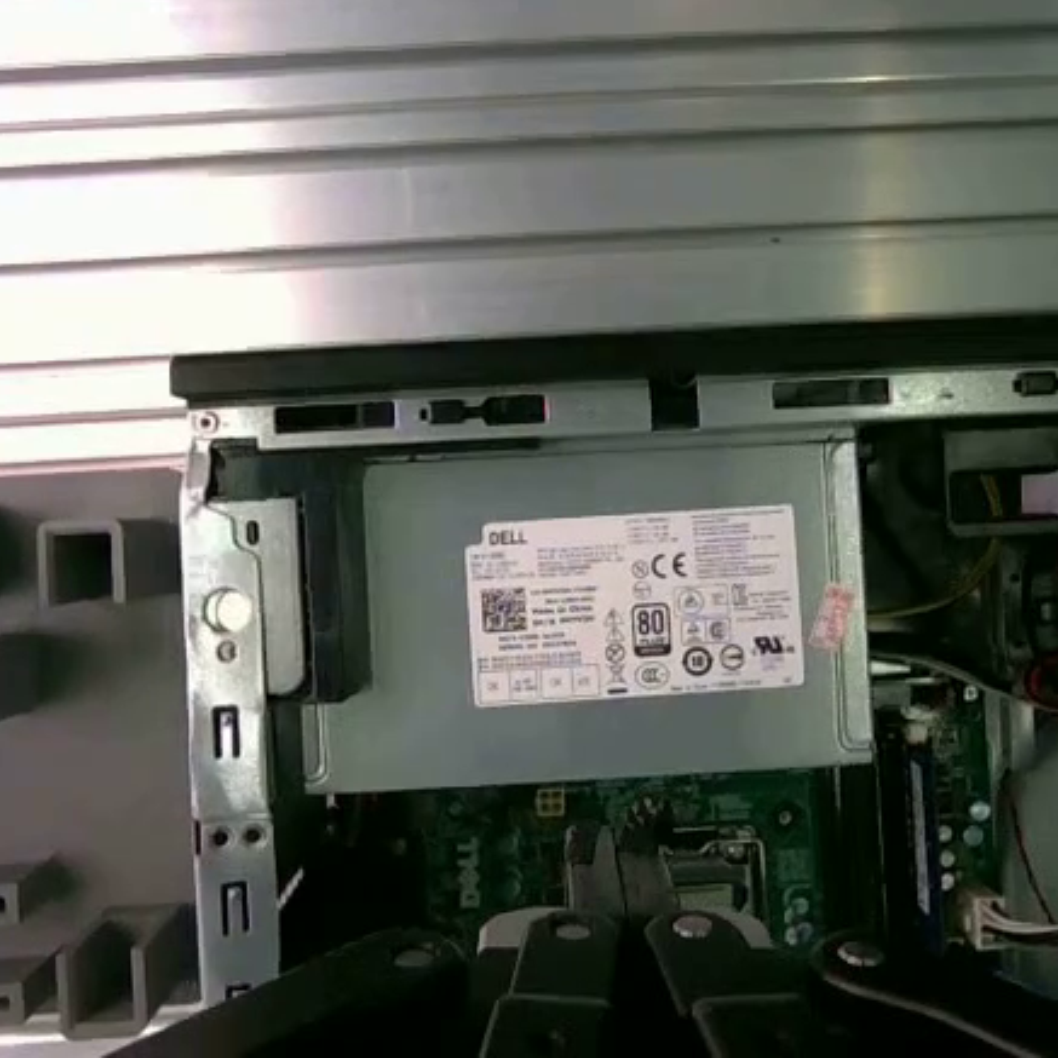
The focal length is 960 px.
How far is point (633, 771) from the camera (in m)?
0.222
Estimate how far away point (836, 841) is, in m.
0.360
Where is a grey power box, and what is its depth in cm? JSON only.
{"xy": [608, 652], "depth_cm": 22.2}
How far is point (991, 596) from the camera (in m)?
0.371
